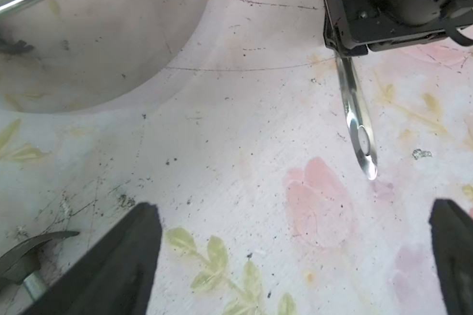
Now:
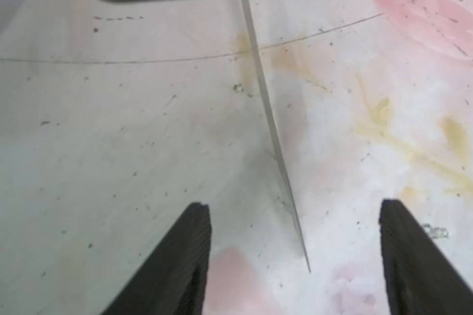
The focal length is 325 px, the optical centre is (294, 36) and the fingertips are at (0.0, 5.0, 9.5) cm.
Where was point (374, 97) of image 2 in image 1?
[384, 83]
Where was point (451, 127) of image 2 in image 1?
[429, 98]
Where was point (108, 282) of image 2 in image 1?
[261, 170]
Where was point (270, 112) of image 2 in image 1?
[330, 92]
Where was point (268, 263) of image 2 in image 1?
[335, 165]
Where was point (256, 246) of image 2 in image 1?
[329, 157]
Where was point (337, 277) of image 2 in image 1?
[372, 173]
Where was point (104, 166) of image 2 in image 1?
[254, 117]
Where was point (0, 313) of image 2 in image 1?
[217, 182]
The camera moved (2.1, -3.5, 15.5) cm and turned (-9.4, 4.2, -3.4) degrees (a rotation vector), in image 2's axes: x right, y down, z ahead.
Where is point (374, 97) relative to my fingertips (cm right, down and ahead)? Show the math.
In image 1: (384, 83)
Lens distortion: small
With the camera's turn undone = (384, 83) rotated by (9.4, -4.2, 3.4) degrees = (357, 33)
Shift in y = 33 - 97 = -64 px
Pixels from centre = 33 - 36 = -3 px
Depth = (focal length · move down - pixels from centre · move ahead) / shift = (325 · (-3.5) - (-3) · 15.5) / (-64) = (-1137.5 - (-46.5)) / (-64) = -1091 / (-64) = 17.0 cm
Right of the camera ≈ 4.2 cm
Down from the camera ≈ 3.0 cm
Offset = (right, down, depth) - fingertips = (4.2, 3.0, 17.0) - (0.0, 5.0, 9.5) = (4.2, -2.0, 7.5) cm
Would the fingertips close on that exact spot? no
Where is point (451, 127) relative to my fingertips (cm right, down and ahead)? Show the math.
In image 1: (429, 98)
Lens distortion: small
With the camera's turn undone = (429, 98) rotated by (9.4, -4.2, 3.4) degrees = (397, 50)
Shift in y = 50 - 127 = -77 px
Pixels from centre = 50 - 36 = 14 px
Depth = (focal length · move down - pixels from centre · move ahead) / shift = (325 · (-3.5) - 14 · 15.5) / (-77) = (-1137.5 - 217) / (-77) = -1354.5 / (-77) = 17.6 cm
Right of the camera ≈ 8.6 cm
Down from the camera ≈ 4.6 cm
Offset = (right, down, depth) - fingertips = (8.6, 4.6, 17.6) - (0.0, 5.0, 9.5) = (8.6, -0.4, 8.1) cm
Would the fingertips close on that exact spot? no
